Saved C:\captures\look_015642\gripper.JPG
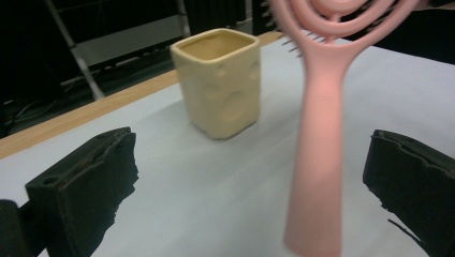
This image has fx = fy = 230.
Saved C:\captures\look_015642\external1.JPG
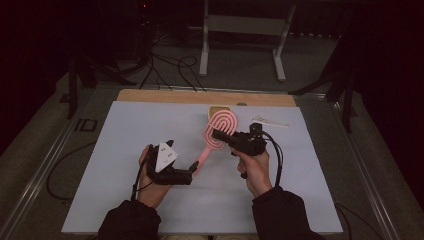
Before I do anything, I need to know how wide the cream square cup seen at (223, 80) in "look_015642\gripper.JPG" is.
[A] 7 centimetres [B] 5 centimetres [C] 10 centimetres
C
